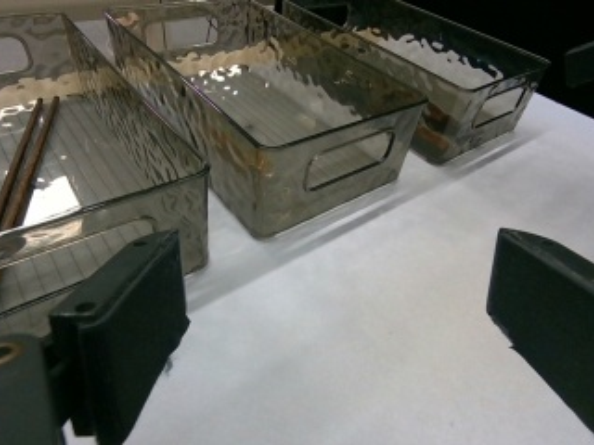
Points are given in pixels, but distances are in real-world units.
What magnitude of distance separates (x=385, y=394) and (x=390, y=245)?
0.112m

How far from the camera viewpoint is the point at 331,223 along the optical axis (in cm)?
30.2

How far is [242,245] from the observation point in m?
0.276

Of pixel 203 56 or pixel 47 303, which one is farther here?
pixel 203 56

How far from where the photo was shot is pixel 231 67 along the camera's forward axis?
0.473 m

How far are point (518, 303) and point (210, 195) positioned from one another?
0.840 ft

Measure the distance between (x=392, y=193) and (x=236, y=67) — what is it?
259 mm

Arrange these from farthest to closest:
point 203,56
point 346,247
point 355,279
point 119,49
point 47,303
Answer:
point 203,56 > point 119,49 > point 346,247 > point 355,279 > point 47,303

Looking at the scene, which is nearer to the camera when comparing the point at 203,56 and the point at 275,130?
the point at 275,130

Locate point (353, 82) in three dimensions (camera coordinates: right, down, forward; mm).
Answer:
(50, -124, 356)

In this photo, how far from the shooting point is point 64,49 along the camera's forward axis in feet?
1.180

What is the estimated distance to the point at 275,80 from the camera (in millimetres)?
448

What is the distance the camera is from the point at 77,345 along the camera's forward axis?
0.065 meters

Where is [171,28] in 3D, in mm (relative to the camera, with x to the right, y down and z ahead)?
(-127, -197, 411)

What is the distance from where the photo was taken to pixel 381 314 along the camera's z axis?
247mm

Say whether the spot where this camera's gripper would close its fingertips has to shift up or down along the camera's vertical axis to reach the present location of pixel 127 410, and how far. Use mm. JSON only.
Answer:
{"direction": "down", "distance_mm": 26}

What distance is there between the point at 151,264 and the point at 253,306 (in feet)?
0.536

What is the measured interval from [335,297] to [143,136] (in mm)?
169

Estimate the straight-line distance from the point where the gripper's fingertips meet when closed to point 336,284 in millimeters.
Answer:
151

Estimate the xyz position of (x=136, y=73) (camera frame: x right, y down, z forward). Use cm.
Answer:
(-14.0, -13.1, 35.4)

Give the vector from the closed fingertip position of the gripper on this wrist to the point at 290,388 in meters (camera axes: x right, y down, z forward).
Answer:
(-0.015, 0.078, 0.094)

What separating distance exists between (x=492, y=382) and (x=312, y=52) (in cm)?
31.6

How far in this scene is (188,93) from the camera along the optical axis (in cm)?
28.2

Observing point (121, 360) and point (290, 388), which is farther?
point (290, 388)

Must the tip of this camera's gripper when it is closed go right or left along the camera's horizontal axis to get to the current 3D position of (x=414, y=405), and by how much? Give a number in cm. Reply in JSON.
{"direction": "right", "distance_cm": 4.9}

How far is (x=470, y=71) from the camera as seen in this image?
46.6 cm

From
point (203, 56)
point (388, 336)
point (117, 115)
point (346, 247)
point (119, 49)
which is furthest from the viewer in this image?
point (203, 56)
